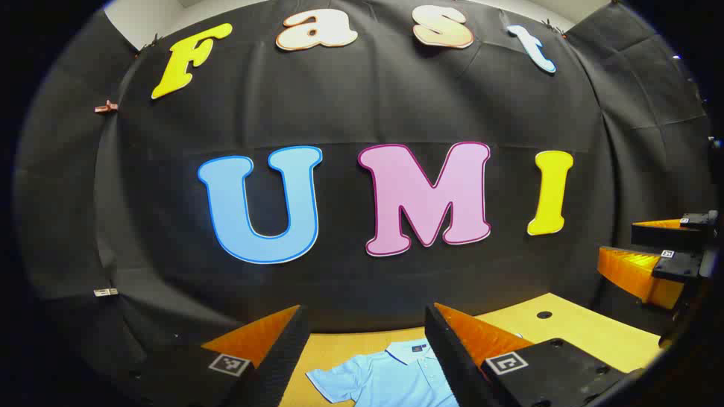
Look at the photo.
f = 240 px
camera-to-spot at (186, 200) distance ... 56.5 centimeters.
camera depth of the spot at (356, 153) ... 57.6 centimeters.
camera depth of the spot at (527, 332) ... 46.3 centimeters.
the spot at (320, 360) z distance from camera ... 50.8 centimeters.
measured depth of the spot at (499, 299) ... 63.8 centimeters.
